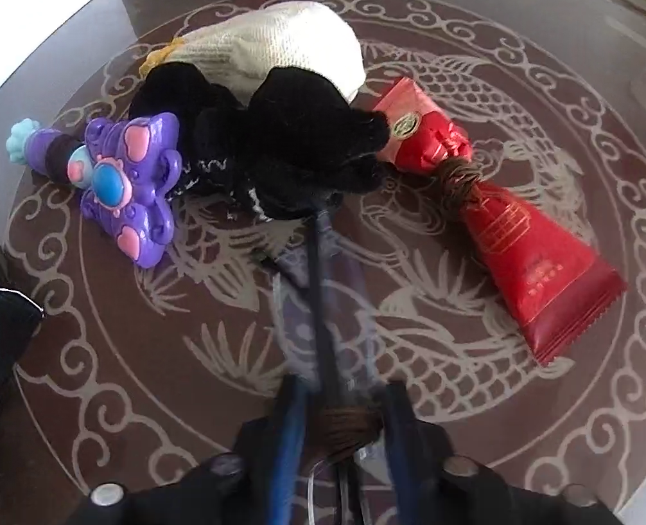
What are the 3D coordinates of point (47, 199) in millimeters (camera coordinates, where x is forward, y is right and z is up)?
(149, -128, 31)

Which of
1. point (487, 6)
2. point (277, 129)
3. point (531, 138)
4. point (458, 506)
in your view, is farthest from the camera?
point (487, 6)

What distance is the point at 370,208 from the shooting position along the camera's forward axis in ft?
0.47

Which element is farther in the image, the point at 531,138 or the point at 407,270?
the point at 531,138

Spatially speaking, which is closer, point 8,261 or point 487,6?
point 8,261

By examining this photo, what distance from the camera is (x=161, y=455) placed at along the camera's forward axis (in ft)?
0.36

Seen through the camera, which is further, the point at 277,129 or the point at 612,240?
the point at 612,240

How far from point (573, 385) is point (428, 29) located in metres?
0.20

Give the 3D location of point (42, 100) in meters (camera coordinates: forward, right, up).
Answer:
(0.181, -0.172, 0.101)

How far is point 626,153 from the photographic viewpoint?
16.1 centimetres

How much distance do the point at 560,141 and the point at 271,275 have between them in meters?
0.15

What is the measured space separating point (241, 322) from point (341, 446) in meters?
0.05

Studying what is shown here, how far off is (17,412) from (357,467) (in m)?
0.13

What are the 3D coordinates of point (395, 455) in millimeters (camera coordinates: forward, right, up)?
(86, 17, -46)

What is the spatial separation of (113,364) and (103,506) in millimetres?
68

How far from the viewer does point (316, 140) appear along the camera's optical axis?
103mm

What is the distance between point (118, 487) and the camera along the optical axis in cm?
6.7

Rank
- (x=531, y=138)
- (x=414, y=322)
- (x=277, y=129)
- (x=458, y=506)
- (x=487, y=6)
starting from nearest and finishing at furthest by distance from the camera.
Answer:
1. (x=458, y=506)
2. (x=277, y=129)
3. (x=414, y=322)
4. (x=531, y=138)
5. (x=487, y=6)

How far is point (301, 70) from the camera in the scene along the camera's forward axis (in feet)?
0.35

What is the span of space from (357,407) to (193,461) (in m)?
0.06

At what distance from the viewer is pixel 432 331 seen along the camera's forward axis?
0.411ft

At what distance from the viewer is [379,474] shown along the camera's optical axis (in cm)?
10.8

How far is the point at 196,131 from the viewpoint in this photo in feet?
0.36
